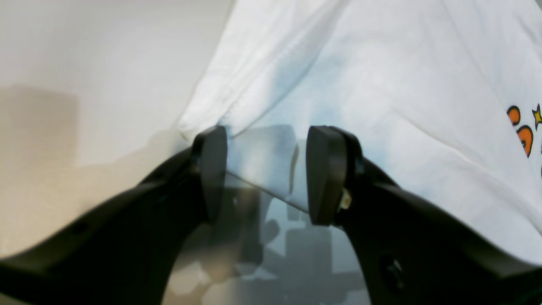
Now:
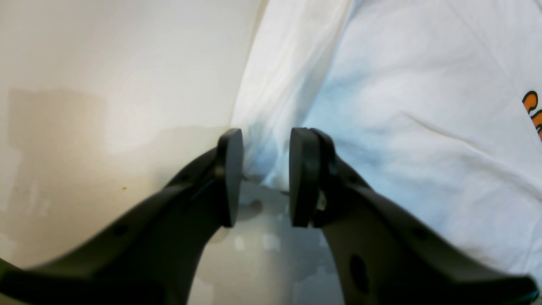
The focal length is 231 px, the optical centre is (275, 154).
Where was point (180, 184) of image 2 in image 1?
on the gripper
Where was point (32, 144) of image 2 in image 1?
out of view
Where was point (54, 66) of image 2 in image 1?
out of view
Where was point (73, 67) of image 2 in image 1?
out of view
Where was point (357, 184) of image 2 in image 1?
on the gripper
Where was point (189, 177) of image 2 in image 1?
on the gripper
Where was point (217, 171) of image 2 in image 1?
on the gripper
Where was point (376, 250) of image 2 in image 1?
on the gripper
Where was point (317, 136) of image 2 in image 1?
on the gripper
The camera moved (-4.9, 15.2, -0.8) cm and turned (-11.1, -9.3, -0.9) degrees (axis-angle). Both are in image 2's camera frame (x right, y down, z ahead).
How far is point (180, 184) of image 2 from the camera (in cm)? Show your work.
Same point in image 1: it moves with the camera, so can't triangulate
Estimated depth ≈ 8.2 cm
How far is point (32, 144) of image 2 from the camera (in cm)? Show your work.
Same point in image 1: out of view, so can't triangulate
Estimated depth ≈ 12.5 cm
